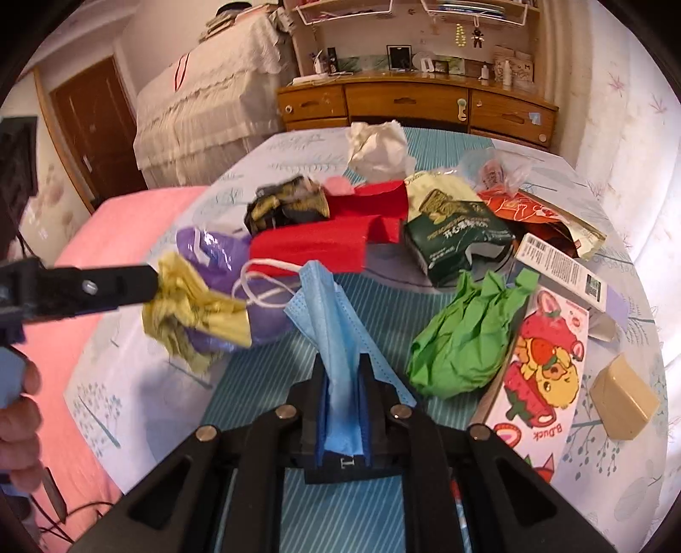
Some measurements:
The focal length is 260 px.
**ok so the dark green packet at x=456, y=238 and the blue face mask at x=328, y=306, which one is further away from the camera in this shot**
the dark green packet

**What is the true 3D distance from the dark green packet at x=456, y=238 to the strawberry box at x=545, y=374? Write numbers in words.**
eleven centimetres

**what depth is the strawberry box at x=545, y=374 at
Write numbers in words.**
ten centimetres

**How far off is the yellow paper at x=192, y=306 from whoever took this picture? Write numbers in words.**
thirteen centimetres

